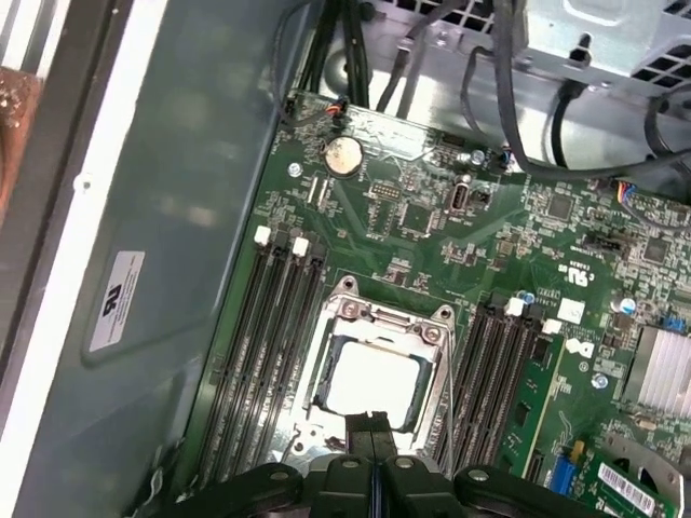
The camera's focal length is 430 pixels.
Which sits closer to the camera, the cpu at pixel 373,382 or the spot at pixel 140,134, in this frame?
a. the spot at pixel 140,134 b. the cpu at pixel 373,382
a
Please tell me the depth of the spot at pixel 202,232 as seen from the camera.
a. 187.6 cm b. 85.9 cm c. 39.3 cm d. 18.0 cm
d
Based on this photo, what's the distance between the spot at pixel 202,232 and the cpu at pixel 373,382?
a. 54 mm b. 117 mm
b
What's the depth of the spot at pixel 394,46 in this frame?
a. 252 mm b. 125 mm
a
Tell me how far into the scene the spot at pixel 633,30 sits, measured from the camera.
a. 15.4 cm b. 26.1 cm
a
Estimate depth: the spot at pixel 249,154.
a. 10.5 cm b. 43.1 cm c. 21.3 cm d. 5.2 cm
c
